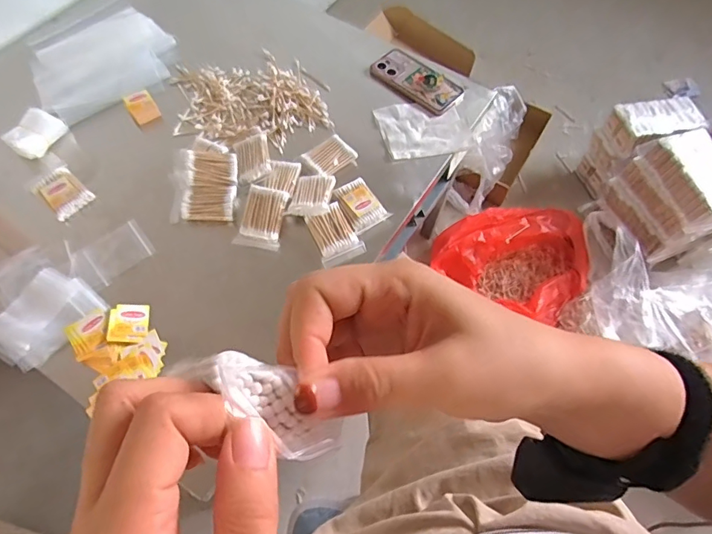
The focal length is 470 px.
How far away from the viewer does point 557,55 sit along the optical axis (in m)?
1.439

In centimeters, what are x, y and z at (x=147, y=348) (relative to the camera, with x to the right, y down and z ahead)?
(-26.4, 10.3, 59.2)

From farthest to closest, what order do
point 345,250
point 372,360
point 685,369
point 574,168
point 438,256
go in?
1. point 574,168
2. point 438,256
3. point 345,250
4. point 685,369
5. point 372,360

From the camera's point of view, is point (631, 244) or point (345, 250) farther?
point (631, 244)

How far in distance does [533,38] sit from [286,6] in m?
0.984

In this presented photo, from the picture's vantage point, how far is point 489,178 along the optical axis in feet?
3.792

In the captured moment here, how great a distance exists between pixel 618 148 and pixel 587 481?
110.5 centimetres

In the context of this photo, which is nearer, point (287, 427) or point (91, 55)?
point (287, 427)

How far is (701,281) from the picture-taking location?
38.91 inches

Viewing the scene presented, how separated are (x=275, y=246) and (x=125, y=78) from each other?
412 mm

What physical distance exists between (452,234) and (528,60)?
0.757 metres

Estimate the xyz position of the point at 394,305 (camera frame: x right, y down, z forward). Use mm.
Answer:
(16, 16, 203)

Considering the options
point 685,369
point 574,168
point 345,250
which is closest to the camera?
point 685,369

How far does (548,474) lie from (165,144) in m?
0.698

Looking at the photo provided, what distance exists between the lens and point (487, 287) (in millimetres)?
1108

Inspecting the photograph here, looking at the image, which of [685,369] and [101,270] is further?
[101,270]

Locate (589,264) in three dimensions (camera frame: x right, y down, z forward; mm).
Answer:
(539, -6, 1100)

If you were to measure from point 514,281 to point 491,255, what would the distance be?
79 millimetres

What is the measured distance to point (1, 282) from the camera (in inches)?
24.15

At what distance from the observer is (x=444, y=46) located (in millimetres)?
1339

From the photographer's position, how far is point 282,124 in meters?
0.764

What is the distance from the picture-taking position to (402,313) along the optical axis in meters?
0.204

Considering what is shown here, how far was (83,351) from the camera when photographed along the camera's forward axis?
576mm
